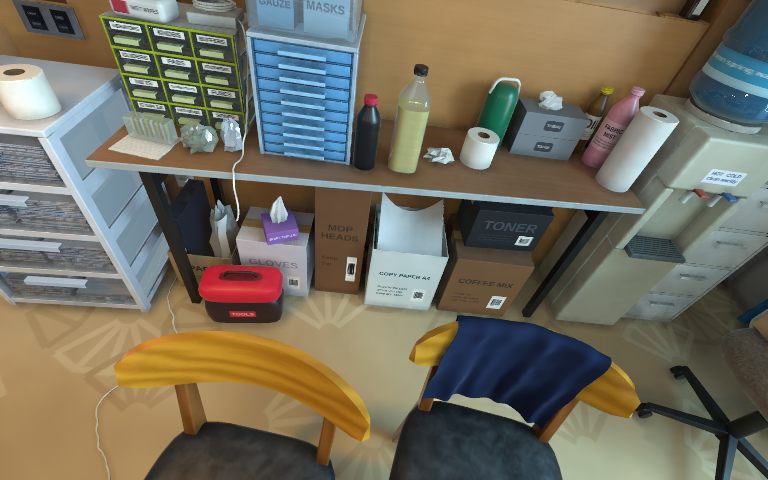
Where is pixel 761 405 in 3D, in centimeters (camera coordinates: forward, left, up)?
(104.1, -108.8, -47.7)

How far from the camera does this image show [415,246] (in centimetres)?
146.4

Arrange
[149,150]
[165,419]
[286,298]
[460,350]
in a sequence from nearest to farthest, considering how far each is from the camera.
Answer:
[460,350]
[149,150]
[165,419]
[286,298]

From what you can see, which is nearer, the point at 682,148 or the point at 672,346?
the point at 682,148

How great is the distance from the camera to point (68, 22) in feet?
3.902

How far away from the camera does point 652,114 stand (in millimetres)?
1104

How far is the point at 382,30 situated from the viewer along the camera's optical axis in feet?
3.904

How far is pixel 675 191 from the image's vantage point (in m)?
1.277

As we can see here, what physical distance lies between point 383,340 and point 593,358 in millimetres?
940

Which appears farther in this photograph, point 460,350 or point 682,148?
point 682,148

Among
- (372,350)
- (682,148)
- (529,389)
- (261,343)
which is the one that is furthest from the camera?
(372,350)

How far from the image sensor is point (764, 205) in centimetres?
126.8

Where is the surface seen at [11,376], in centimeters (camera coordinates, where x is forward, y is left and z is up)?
(124.3, 128.2, -47.0)

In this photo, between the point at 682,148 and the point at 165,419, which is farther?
the point at 165,419

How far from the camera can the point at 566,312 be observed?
1684 mm

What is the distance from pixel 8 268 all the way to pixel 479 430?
164.4 cm

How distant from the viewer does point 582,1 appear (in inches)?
46.04

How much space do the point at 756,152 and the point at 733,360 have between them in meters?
0.638

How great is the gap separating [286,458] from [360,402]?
0.314 m

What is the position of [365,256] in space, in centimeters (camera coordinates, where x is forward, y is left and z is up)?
(185.6, 9.5, -8.5)

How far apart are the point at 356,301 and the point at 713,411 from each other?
1.464 meters

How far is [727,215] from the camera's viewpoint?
4.105ft

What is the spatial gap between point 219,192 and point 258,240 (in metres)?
0.399
